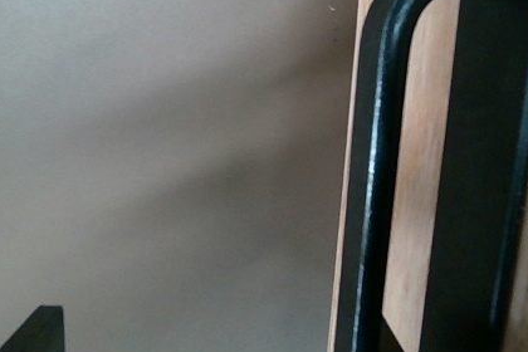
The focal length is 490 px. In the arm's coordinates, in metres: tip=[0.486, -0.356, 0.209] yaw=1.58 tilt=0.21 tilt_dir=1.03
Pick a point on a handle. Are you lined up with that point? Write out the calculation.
Handle: at (376, 204)
Where the gripper would land: (172, 131)
Gap right in the picture ~ 0.031 m
Gap up in the picture ~ 0.053 m, after correcting for the viewing angle (in raw pixels, the point is below the landing spot)
Picture right, in the arm's axes = (cos(yaw), sin(yaw)) = (cos(1.58), sin(1.58)) = (-0.009, 1.000)
Picture up, in the arm's axes = (-sin(yaw), cos(yaw)) = (-1.000, -0.009)
Move = gap right * picture right + gap up * picture up = 0.031 * (-0.009, 1.000) + 0.053 * (-1.000, -0.009) = (-0.053, 0.031) m
Goal = tip + move = (0.486, -0.356) + (-0.053, 0.031) = (0.433, -0.325) m
Length of the move = sqrt((-0.053)**2 + 0.031**2) = 0.061 m
Lined up (within 0.02 m)? 0.061 >= 0.02, so no
